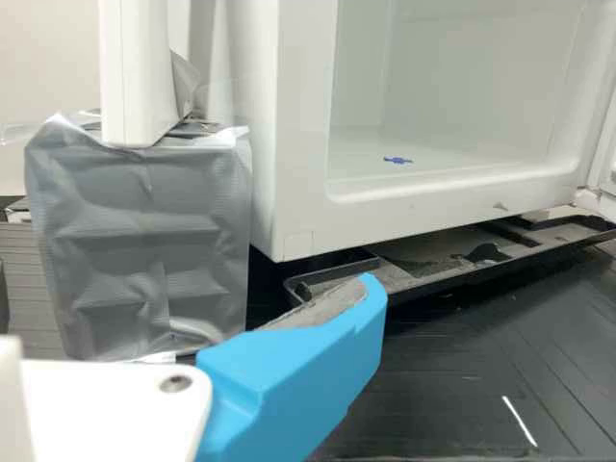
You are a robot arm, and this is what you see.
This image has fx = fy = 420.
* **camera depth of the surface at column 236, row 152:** 0.196 m.
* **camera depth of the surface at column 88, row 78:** 0.819 m.
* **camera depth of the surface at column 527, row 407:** 0.197 m.
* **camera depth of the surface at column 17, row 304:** 0.273 m.
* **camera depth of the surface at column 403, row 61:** 0.524 m.
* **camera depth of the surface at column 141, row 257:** 0.202 m.
